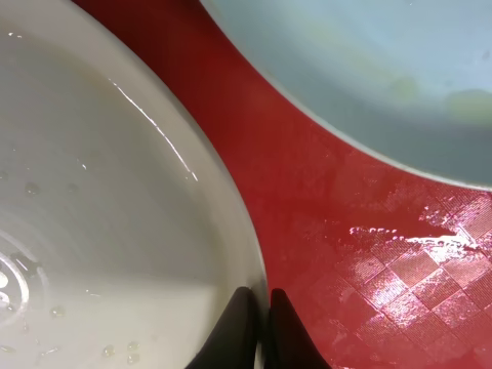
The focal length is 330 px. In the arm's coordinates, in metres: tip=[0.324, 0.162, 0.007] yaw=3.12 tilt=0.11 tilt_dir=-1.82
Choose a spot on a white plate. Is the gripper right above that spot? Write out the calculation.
White plate: pixel (96, 252)
Where the gripper would land: (258, 276)
Offset right in the image ≈ -0.048 m
Offset up in the image ≈ 0.012 m
Image right, in the arm's axes = (cos(yaw), sin(yaw)) = (cos(3.12), sin(3.12)) = (-1.000, 0.022)
Image up, in the arm's axes = (-sin(yaw), cos(yaw)) = (-0.022, -1.000)
Move = offset right × image right + offset up × image up = -0.048 × (-1.000, 0.022) + 0.012 × (-0.022, -1.000) = (0.048, -0.013) m
New position = tip + move = (0.324, 0.162) + (0.048, -0.013) = (0.372, 0.149) m
Length of the move = √(0.048² + (-0.013)²) = 0.050 m
Lined up (within 0.02 m)? 0.050 ≥ 0.02, so no
